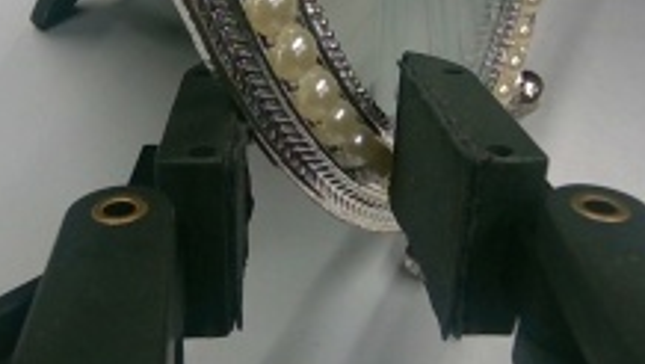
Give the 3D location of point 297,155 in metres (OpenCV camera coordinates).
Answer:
(-0.004, -0.004, 0.094)

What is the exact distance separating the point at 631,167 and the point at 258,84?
122 millimetres

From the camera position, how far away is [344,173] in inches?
3.94

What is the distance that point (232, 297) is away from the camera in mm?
83

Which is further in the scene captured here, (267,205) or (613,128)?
(613,128)

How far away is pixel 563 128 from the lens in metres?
0.175

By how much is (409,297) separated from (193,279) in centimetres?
7.1

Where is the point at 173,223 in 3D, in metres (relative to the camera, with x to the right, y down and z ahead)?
(-0.017, 0.005, 0.073)

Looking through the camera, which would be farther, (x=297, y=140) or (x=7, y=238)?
(x=7, y=238)

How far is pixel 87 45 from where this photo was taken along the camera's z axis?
17.1 centimetres

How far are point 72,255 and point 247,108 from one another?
0.032 m

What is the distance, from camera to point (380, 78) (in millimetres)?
118

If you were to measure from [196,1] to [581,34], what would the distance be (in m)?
0.155

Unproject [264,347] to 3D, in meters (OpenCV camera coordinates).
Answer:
(-0.012, 0.033, 0.132)

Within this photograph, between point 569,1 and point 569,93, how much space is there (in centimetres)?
4.2

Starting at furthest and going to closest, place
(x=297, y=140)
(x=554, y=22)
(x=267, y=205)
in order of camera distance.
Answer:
1. (x=554, y=22)
2. (x=267, y=205)
3. (x=297, y=140)

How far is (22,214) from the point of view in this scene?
0.140 meters

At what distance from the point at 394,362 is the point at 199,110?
72mm

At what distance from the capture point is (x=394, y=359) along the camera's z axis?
13.4cm

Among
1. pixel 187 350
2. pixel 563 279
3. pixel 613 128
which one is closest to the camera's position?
pixel 563 279

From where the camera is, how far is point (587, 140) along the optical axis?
0.174 metres

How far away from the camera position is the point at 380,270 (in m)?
0.145

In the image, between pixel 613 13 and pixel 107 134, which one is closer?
pixel 107 134
